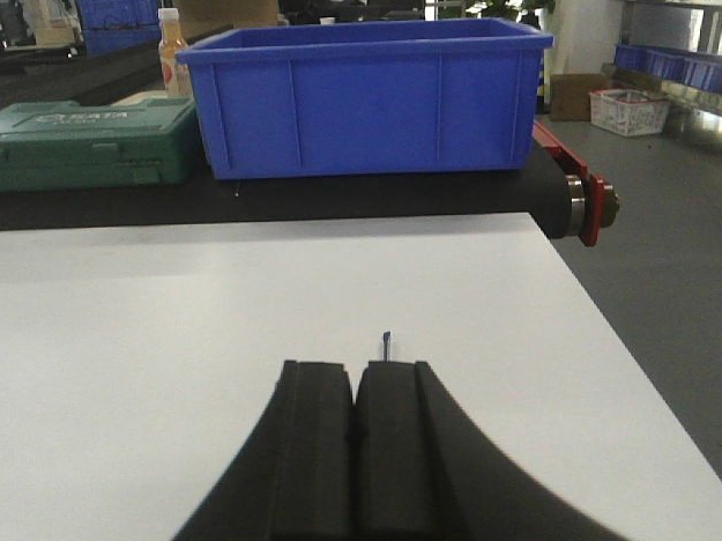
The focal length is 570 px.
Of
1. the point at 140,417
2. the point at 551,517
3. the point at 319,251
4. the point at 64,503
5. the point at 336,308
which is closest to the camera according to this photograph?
the point at 551,517

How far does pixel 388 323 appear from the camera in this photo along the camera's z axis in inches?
21.12

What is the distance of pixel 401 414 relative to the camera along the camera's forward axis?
0.097 meters

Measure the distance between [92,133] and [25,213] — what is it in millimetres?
142

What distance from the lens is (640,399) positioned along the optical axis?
42.8 centimetres

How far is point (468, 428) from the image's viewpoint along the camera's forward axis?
0.306 feet

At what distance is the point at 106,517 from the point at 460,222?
1.709 ft

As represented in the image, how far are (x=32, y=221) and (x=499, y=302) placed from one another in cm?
62.9

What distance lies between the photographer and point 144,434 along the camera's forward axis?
420mm

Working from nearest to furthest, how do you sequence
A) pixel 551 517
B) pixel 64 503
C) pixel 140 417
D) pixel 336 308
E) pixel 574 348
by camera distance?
pixel 551 517 → pixel 64 503 → pixel 140 417 → pixel 574 348 → pixel 336 308

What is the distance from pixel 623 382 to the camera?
1.464ft

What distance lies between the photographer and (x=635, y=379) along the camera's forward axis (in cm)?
44.8

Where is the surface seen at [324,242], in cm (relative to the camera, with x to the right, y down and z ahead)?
(-4.5, -3.5, 70.5)

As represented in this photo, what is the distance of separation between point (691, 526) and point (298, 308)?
35.9 cm

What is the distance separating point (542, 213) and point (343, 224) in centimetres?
26.3

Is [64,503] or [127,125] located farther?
[127,125]

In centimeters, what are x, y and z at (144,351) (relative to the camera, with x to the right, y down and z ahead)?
(-19.1, 7.2, 51.1)

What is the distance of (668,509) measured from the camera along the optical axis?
34.4cm

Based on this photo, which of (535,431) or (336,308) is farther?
(336,308)

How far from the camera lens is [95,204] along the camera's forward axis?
0.788 metres

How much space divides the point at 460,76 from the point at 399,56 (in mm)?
82

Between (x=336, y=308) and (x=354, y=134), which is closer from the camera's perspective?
(x=336, y=308)

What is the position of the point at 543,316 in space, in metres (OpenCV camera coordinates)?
(0.168, 0.042, 0.532)
